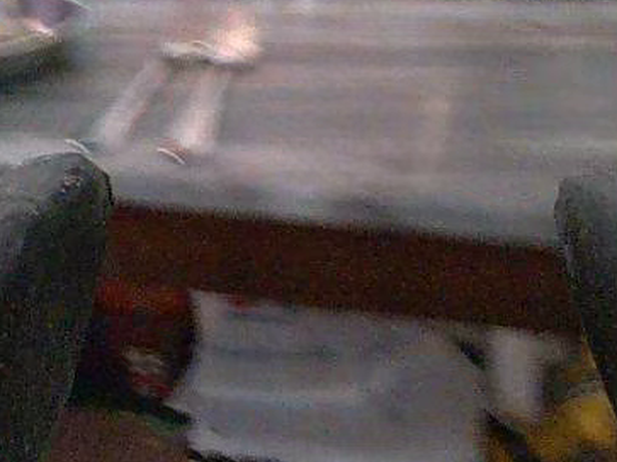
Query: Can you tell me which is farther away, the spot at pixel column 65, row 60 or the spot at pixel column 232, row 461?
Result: the spot at pixel column 232, row 461
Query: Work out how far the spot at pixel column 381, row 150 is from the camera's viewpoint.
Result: 33.2 centimeters
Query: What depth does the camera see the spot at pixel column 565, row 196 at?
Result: 10.3 centimeters
